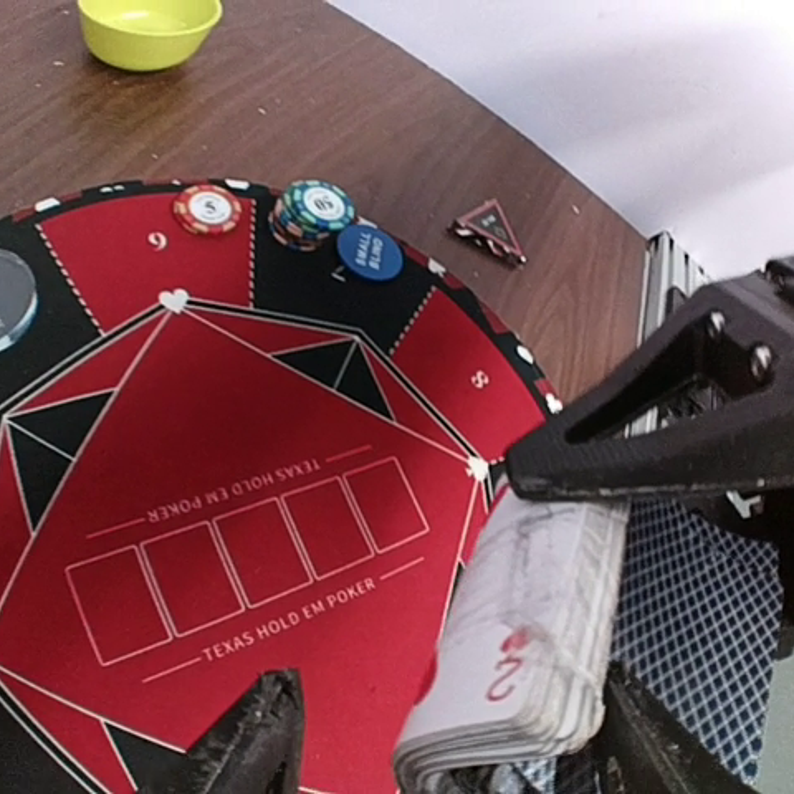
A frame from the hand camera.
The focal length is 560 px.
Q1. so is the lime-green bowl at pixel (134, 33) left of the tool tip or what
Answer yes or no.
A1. yes

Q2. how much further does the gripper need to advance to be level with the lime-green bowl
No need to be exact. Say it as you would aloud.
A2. twenty-nine centimetres

